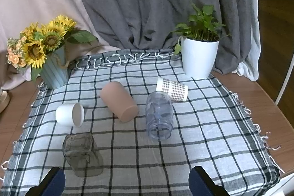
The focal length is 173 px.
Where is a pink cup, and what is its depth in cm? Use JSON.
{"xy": [119, 100], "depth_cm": 45.6}
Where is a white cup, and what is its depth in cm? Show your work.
Pixel: (69, 114)
Endpoints: (70, 103), (70, 126)
Apparent size = 126 - 103 = 23 px
True size ~ 6.3 cm
Distance = focal length * true size / apparent size = 173 * 6.3 / 23 = 47.4 cm
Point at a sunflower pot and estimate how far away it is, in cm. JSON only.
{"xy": [50, 57], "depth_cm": 54.1}
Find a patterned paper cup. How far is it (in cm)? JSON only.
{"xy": [172, 88], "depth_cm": 48.1}
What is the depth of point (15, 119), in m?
0.560
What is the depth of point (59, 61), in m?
0.569
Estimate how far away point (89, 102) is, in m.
0.557
